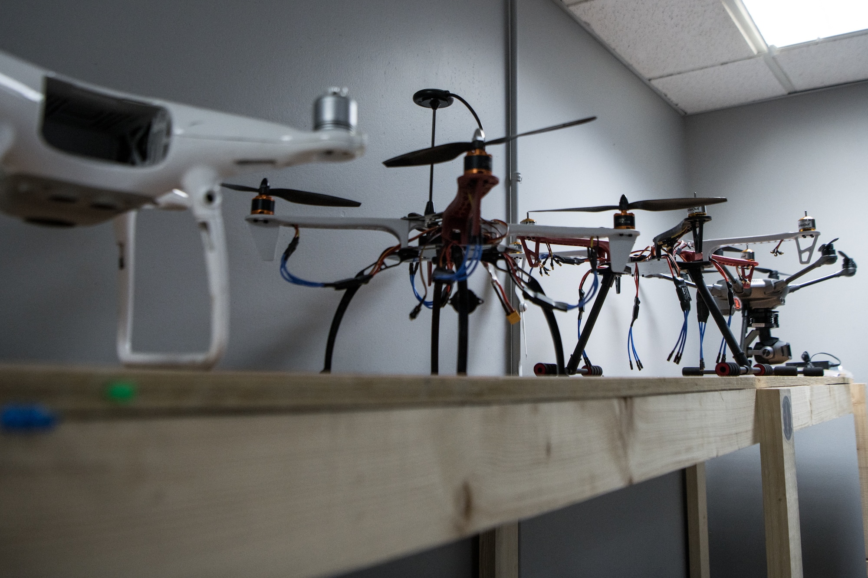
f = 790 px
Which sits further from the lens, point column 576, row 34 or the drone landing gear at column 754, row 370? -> point column 576, row 34
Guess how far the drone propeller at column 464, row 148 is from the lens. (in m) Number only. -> 0.86
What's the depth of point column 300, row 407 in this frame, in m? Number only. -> 0.58
